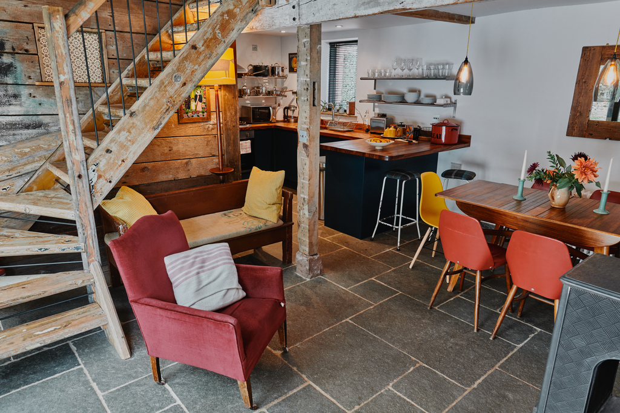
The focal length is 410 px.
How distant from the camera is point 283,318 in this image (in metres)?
2.66

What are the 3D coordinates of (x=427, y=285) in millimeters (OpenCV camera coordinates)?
(1081, 728, 3793)

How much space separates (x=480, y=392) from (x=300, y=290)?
1.67 meters

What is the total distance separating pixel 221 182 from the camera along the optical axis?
14.8 feet

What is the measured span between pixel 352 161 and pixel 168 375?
2.99 meters

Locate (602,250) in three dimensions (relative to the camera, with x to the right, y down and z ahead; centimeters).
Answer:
(205, 30, 289)

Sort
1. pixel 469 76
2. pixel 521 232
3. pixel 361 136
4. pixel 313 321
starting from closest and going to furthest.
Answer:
pixel 521 232 < pixel 313 321 < pixel 469 76 < pixel 361 136

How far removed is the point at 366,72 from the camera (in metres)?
6.53

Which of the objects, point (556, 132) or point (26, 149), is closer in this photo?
point (26, 149)

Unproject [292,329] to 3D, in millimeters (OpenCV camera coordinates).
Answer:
(-129, 918, 3086)

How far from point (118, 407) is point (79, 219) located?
3.92ft

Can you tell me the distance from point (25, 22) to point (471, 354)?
13.8 ft

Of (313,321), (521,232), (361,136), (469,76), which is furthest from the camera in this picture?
(361,136)

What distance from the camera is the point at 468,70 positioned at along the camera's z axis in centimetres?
398

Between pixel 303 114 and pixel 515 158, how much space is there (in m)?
2.93

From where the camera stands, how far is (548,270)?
265cm

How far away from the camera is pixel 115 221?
10.9ft

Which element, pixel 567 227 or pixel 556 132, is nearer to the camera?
pixel 567 227

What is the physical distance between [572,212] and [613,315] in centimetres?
196

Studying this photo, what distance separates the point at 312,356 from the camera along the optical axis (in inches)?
109

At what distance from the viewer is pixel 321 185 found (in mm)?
5422

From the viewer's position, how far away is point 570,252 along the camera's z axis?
3.13 meters

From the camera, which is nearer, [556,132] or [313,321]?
[313,321]
